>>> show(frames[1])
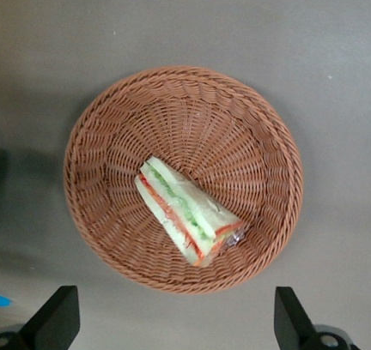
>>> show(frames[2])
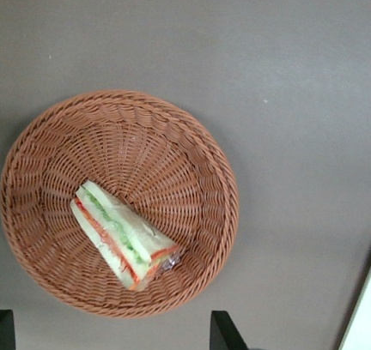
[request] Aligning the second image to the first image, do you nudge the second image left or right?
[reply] right
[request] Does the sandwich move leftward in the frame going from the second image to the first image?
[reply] no
